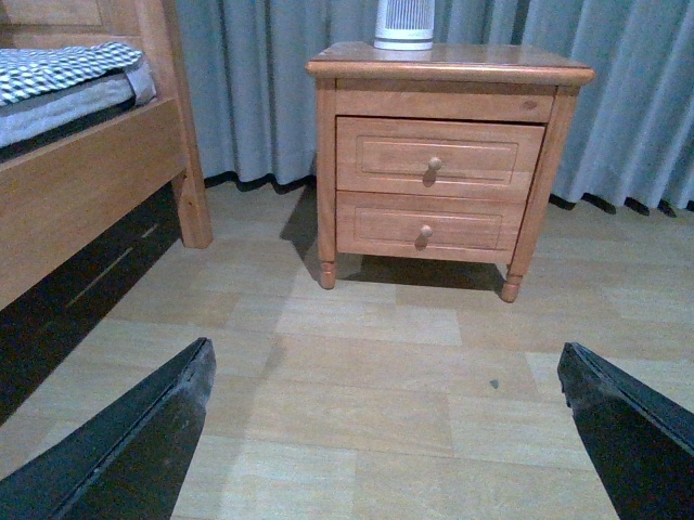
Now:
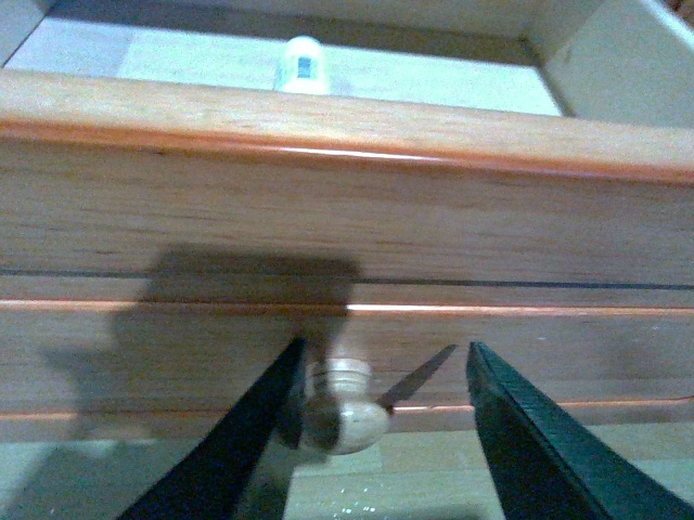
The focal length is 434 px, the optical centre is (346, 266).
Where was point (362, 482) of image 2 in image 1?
out of view
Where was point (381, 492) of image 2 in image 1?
out of view
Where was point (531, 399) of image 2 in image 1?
on the gripper
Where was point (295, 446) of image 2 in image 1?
on the gripper
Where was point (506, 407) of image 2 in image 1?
on the gripper
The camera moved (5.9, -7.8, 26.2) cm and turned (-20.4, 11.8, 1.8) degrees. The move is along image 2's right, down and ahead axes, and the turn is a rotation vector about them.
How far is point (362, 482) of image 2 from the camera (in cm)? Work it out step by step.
Same point in image 1: out of view, so can't triangulate
Depth by eye ≈ 42.7 cm
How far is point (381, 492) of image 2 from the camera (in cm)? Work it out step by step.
Same point in image 1: out of view, so can't triangulate
Depth by eye ≈ 42.4 cm
